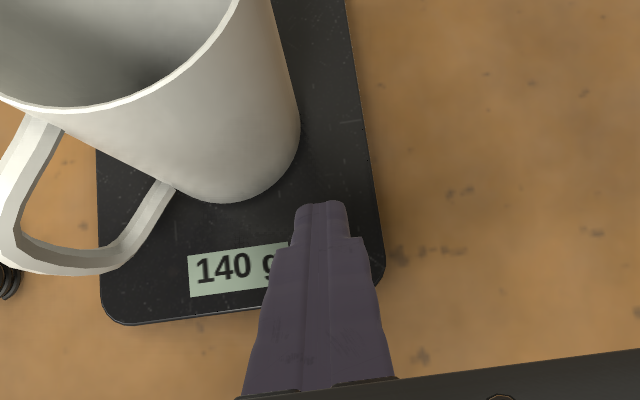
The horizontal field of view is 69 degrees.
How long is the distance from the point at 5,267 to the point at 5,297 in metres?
0.021

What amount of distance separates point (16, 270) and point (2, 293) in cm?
1.6

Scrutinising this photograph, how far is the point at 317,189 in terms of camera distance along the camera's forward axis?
0.899ft

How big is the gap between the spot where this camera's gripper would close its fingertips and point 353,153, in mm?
82

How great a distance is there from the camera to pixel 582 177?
0.281 metres

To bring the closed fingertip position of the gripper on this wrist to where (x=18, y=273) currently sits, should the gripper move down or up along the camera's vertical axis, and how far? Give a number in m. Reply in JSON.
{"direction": "down", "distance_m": 0.034}

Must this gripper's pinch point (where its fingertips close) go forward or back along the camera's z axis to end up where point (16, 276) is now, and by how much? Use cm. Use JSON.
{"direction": "forward", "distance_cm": 8.4}

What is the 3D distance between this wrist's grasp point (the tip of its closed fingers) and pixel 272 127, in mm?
52

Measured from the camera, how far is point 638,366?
0.070 metres

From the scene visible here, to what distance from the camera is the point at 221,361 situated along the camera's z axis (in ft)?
0.906

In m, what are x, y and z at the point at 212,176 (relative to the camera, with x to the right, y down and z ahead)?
(-0.050, -0.011, 0.215)

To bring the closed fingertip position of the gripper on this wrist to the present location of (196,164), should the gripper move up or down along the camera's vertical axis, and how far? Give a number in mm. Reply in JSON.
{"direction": "up", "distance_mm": 27}

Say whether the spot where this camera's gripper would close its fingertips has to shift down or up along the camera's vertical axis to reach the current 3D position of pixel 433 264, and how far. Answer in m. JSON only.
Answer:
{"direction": "down", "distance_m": 0.026}

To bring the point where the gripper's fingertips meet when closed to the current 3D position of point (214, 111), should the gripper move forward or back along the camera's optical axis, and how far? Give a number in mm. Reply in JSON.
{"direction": "back", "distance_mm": 49}

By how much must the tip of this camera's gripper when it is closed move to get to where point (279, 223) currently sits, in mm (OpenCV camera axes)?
(-25, 2, 64)

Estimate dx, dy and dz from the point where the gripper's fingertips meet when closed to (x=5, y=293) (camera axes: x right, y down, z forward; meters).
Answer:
(-0.196, 0.045, 0.077)

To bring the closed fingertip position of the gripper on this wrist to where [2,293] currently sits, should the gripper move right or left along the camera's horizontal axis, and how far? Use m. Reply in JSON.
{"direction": "left", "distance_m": 0.196}

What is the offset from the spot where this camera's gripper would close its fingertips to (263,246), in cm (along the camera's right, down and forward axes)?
(-3.5, 1.5, 6.1)

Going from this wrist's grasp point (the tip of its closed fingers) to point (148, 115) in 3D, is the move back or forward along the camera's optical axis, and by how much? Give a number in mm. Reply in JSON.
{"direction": "back", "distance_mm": 68}
